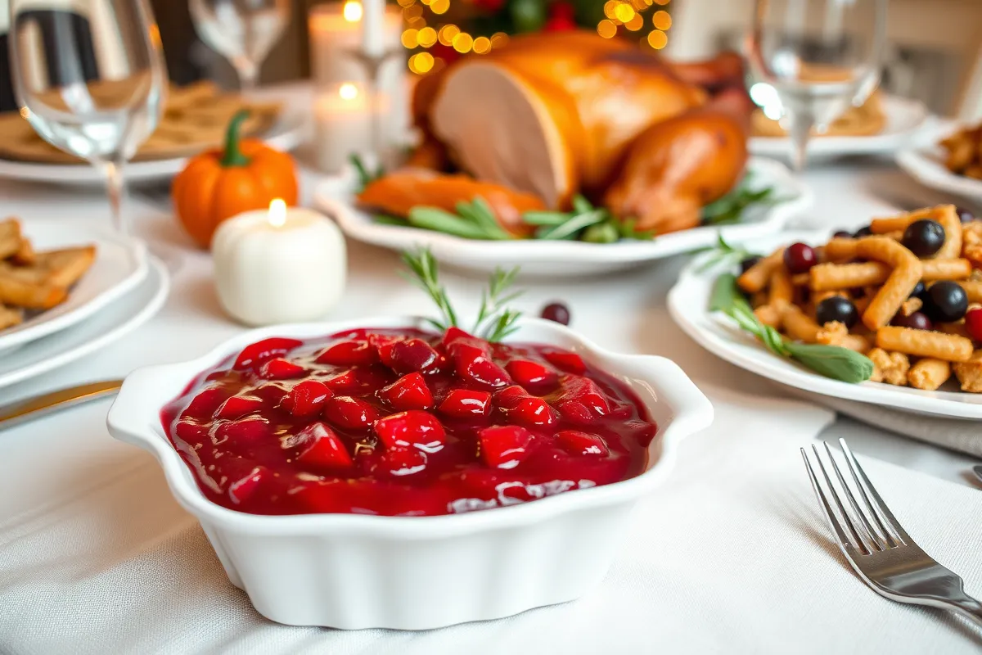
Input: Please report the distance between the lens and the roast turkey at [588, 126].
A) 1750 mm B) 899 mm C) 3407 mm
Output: B)
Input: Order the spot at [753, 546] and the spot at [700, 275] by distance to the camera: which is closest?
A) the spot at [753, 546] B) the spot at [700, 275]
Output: A)
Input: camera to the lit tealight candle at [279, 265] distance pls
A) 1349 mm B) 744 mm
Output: B)
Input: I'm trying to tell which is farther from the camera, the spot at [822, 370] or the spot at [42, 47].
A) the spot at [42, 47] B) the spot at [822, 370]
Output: A)
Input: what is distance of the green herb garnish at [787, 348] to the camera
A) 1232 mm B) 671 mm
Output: B)
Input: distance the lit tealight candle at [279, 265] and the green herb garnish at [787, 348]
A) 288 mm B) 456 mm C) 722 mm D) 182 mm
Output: A)
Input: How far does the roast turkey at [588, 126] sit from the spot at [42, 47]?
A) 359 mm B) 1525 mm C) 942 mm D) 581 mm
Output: A)
